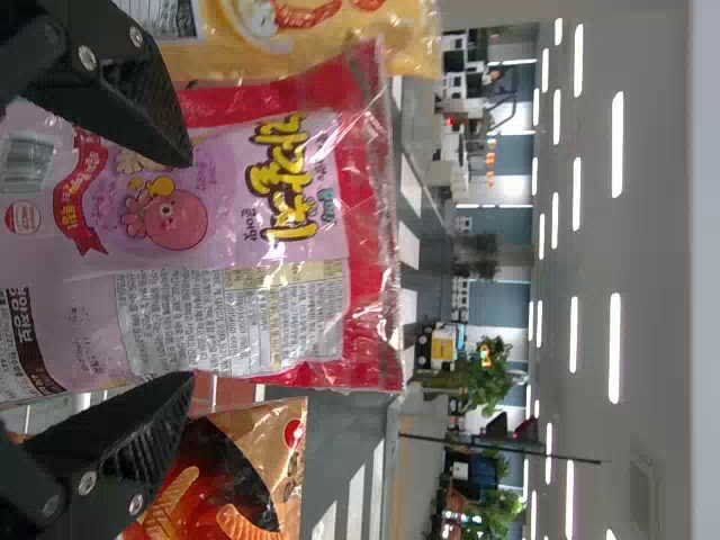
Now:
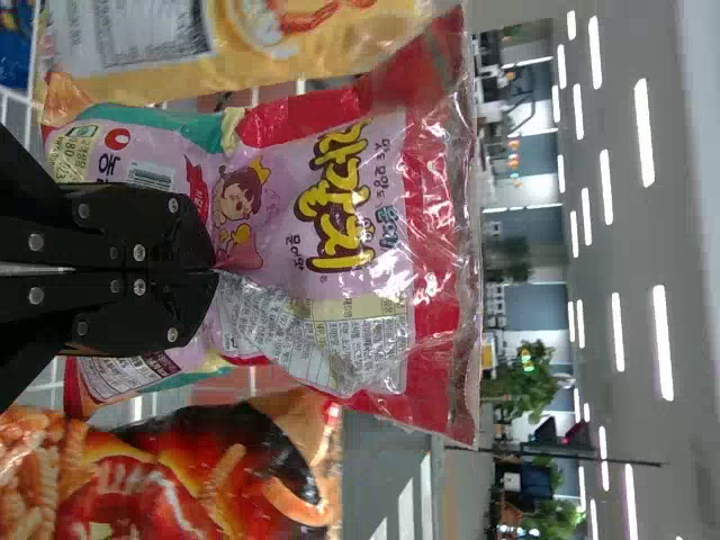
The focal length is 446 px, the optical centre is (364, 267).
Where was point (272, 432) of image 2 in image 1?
[231, 453]
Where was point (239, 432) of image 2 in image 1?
[193, 452]
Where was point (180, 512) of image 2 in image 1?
out of view
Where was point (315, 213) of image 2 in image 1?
moved
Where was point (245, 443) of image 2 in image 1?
[200, 466]
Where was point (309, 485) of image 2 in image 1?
[268, 512]
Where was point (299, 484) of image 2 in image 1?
[257, 511]
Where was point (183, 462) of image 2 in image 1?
hidden
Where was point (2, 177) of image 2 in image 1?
moved
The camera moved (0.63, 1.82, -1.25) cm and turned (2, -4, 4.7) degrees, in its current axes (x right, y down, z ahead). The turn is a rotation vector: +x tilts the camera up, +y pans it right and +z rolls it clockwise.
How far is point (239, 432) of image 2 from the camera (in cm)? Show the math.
In image 1: (193, 452)
Lens distortion: small
Without the rotation = (193, 452) rotated by (-2, 4, -4.7) degrees = (242, 478)
Shift in y = 478 - 432 = 46 px
Pixels from centre = 478 - 267 = 211 px
Depth = (focal length · move down - pixels from centre · move ahead) / shift = (446 · 1.82 - 211 · (-1.25)) / 46 = (811.72 - (-263.75)) / 46 = 1075.47 / 46 = 23.4 cm
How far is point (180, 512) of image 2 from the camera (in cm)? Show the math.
In image 1: out of view, so can't triangulate
Estimated depth ≈ 20.2 cm
